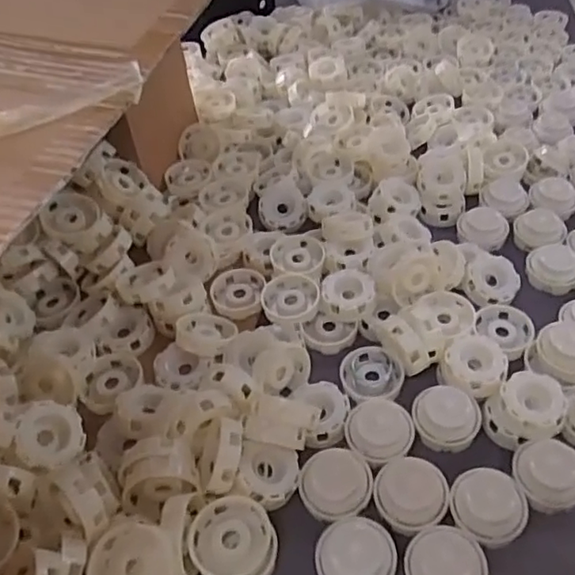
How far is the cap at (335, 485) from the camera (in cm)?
55.1
